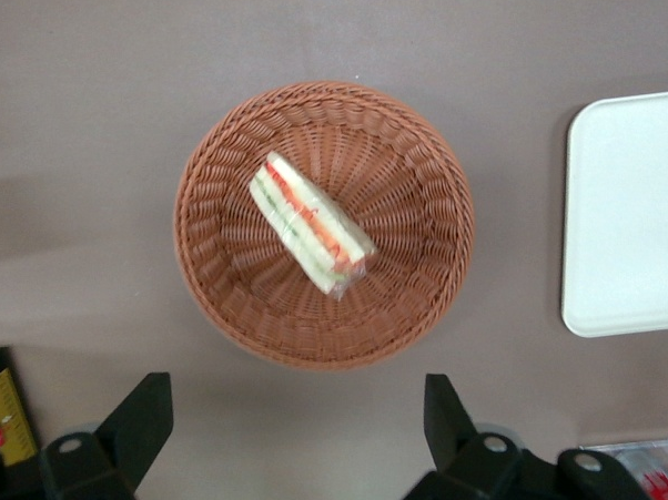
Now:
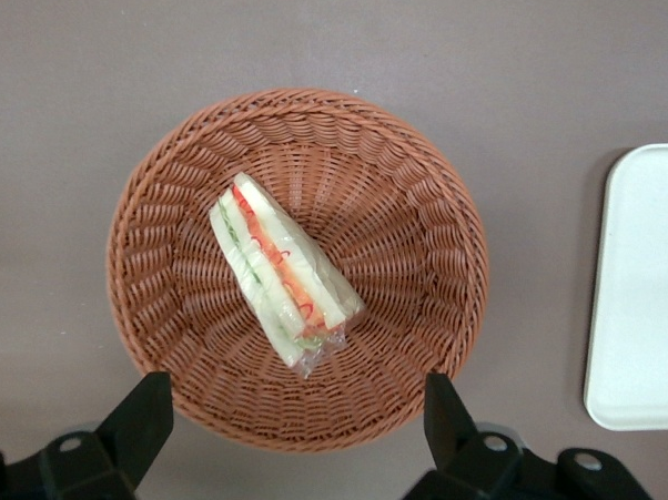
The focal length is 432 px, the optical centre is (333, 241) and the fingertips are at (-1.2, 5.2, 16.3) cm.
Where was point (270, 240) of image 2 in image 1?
[301, 202]
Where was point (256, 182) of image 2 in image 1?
[284, 158]
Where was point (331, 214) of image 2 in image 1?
[345, 179]
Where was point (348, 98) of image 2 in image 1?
[353, 85]
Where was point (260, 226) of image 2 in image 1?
[292, 192]
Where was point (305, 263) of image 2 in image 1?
[330, 217]
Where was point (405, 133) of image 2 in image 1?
[399, 110]
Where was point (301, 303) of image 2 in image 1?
[330, 246]
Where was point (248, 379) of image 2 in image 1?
[288, 319]
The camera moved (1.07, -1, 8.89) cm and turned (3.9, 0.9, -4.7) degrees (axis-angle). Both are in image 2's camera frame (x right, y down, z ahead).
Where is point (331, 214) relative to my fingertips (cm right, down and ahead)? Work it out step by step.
Match in image 1: (345, 179)
Lens distortion: small
With the camera's turn undone = (345, 179) rotated by (-3.9, -0.9, 4.7) degrees = (342, 210)
Parallax in x = 342 − 331 = 11 px
Pixels from centre = 342 − 333 = 9 px
Depth = (focal length × move right − pixels from centre × move ahead) ÷ parallax = (432 × 1.07 − 9 × 8.89) ÷ 11 = (462.24 − 80.01) ÷ 11 = 382.23 ÷ 11 = 34.7 cm
Right of the camera = (x − centre x) × depth ÷ focal length = (331 − 333) × 34.7 ÷ 432 = -0.2 cm
Down from the camera = (y − centre y) × depth ÷ focal length = (214 − 241) × 34.7 ÷ 432 = -2.2 cm
From the fingertips = (right, down, depth) − fingertips = (-0.2, -2.2, 34.7) − (-1.2, 5.2, 16.3) = (1.0, -7.4, 18.4) cm
If I closed now, would that point be between the fingertips? no
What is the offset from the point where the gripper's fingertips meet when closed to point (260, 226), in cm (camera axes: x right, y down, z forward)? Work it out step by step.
Match in image 1: (292, 192)
Lens distortion: small
With the camera's turn undone = (292, 192) rotated by (-3.9, -0.9, 4.7) degrees = (288, 218)
Parallax in x = 288 − 260 = 28 px
Pixels from centre = 288 − 333 = -45 px
Depth = (focal length × move right − pixels from centre × move ahead) ÷ parallax = (432 × 1.07 − (-45) × 8.89) ÷ 28 = (462.24 − (-400.05)) ÷ 28 = 862.29 ÷ 28 = 30.8 cm
Right of the camera = (x − centre x) × depth ÷ focal length = (260 − 333) × 30.8 ÷ 432 = -5.2 cm
Down from the camera = (y − centre y) × depth ÷ focal length = (226 − 241) × 30.8 ÷ 432 = -1.1 cm
From the fingertips = (right, down, depth) − fingertips = (-5.2, -1.1, 30.8) − (-1.2, 5.2, 16.3) = (-4.0, -6.3, 14.5) cm
If I closed now, would that point be between the fingertips? no
